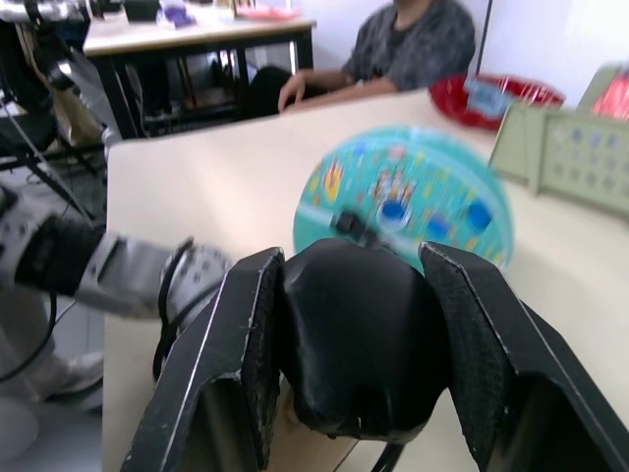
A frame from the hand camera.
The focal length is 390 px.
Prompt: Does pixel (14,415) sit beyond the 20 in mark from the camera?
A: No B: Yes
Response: A

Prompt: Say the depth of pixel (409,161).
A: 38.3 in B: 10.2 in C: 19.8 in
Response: B

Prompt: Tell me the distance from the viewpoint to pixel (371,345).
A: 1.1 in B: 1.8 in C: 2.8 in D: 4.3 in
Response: C

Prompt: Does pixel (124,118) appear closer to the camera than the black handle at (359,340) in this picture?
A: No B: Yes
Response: A

